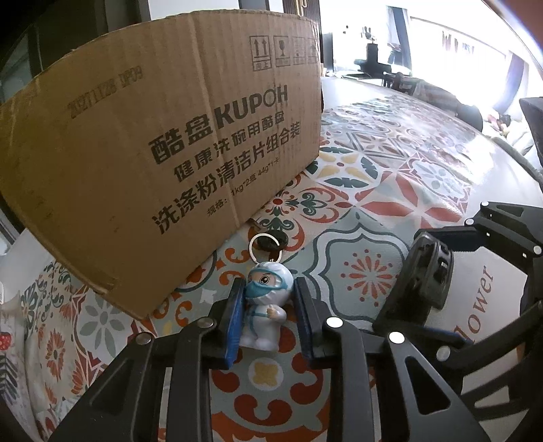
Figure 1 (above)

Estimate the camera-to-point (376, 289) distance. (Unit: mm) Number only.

122

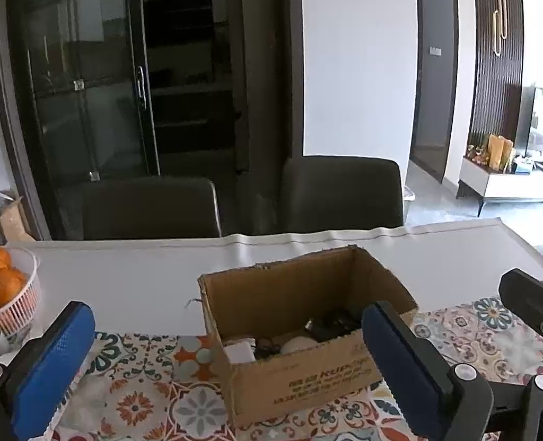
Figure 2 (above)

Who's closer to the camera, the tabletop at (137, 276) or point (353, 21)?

tabletop at (137, 276)

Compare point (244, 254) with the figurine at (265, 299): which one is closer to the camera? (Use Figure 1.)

figurine at (265, 299)

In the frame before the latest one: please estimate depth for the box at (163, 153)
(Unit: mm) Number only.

82

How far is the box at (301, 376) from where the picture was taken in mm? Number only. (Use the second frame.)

327

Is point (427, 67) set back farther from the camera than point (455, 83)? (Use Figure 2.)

Yes

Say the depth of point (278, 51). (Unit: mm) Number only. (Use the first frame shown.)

97

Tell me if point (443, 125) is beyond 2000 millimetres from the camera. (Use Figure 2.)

Yes

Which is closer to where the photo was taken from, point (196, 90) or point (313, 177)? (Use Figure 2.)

point (313, 177)

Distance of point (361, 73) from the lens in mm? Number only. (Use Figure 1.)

2587

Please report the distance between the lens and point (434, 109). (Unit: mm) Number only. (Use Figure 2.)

3418

